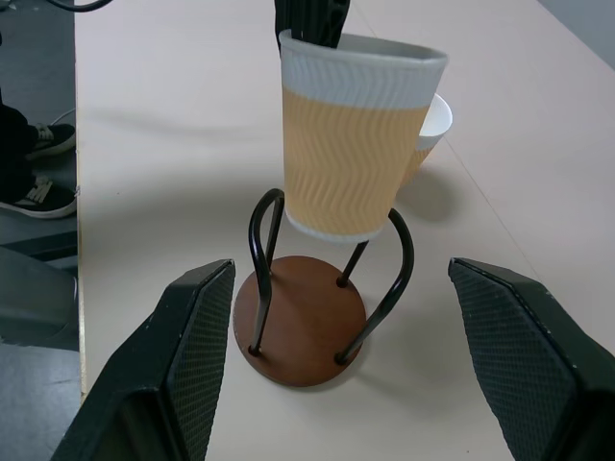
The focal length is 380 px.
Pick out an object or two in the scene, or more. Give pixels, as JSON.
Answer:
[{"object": "wire cup holder", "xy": [298, 322]}]

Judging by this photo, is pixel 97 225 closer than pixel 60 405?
Yes

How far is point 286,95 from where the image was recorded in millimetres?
163

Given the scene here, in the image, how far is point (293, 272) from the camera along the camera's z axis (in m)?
0.316

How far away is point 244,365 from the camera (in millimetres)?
278

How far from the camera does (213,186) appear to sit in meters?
0.365

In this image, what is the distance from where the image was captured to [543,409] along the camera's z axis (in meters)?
0.065

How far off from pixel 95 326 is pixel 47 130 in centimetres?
117.0

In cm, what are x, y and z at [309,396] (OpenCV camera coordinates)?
(0.5, 12.0, 27.4)

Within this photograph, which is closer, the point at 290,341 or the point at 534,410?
the point at 534,410

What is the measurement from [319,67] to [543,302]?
0.110 m

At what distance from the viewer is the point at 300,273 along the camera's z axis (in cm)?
31.7

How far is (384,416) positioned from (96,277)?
0.806ft

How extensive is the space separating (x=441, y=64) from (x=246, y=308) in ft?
0.705

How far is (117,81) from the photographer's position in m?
0.426

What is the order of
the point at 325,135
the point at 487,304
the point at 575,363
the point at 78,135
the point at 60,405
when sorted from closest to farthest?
the point at 575,363
the point at 487,304
the point at 325,135
the point at 78,135
the point at 60,405

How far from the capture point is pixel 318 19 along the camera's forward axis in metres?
0.169

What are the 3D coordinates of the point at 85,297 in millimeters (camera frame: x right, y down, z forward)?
(-168, 52, 291)
